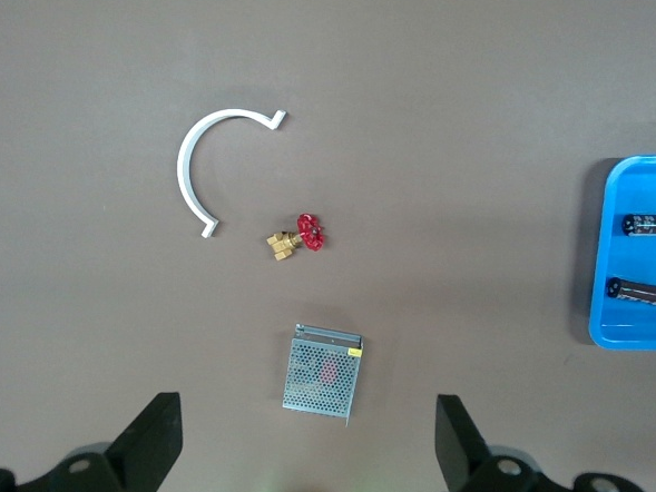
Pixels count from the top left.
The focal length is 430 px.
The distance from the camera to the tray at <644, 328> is 0.60 m.
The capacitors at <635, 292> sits 0.57 m from the camera.
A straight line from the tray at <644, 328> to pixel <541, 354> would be 0.15 m long.
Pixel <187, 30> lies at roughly 0.57 m from the camera.
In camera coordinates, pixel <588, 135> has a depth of 0.56 m.
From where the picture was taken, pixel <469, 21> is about 0.55 m away.
